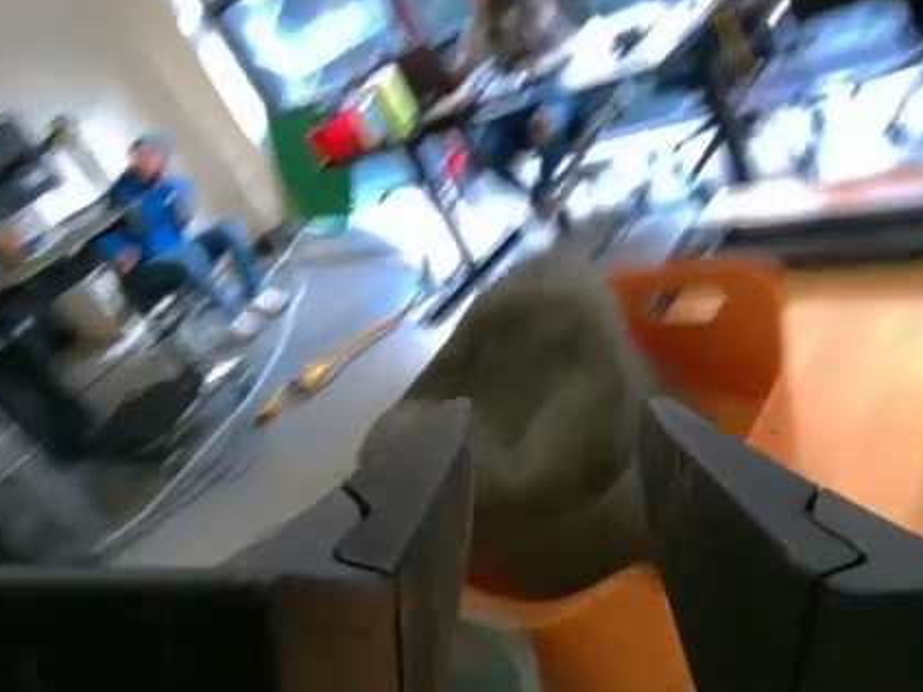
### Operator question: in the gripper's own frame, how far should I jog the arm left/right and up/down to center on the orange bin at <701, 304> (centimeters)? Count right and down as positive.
[13.1, 10.9]

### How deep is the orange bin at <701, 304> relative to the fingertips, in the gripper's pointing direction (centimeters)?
36.7

